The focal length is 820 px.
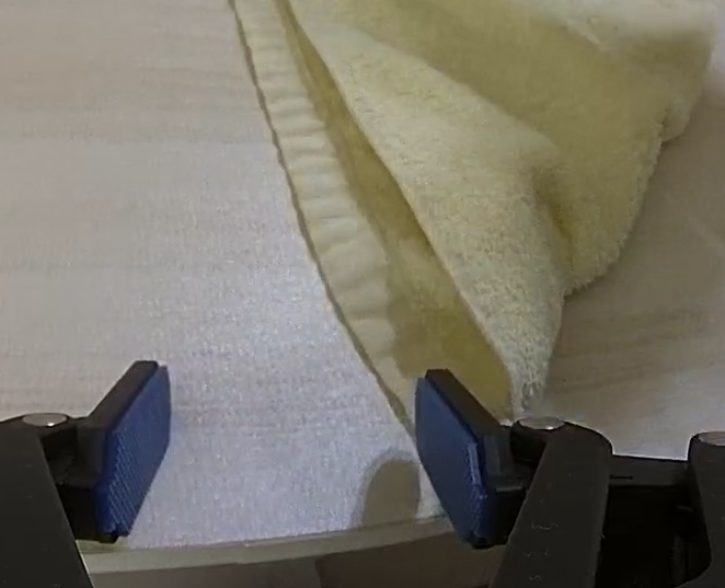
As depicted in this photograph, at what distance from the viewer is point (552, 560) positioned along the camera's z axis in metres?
0.075

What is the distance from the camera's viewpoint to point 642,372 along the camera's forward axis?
20.9 cm

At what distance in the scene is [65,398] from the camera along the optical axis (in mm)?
166

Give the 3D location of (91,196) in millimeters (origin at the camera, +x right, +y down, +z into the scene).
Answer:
(-70, -24, 201)

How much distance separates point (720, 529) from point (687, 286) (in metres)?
0.172

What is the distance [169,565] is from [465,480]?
0.237ft

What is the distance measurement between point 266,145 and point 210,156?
17 mm

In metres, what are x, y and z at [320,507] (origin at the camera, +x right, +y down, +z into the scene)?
(-0.008, 0.045, 0.167)

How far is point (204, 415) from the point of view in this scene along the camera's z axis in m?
0.173

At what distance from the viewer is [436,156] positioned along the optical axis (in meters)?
0.227

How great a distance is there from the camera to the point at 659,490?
0.092 metres

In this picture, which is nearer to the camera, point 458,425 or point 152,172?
point 458,425

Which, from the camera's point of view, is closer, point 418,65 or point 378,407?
point 378,407

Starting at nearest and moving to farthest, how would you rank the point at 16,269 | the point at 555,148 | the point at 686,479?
1. the point at 686,479
2. the point at 16,269
3. the point at 555,148

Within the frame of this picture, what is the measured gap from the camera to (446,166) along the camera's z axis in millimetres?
224

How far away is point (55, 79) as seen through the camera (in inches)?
8.81

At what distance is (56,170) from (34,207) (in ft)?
0.047

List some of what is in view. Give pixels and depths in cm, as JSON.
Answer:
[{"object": "cream towel", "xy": [495, 120], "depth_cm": 24.8}]
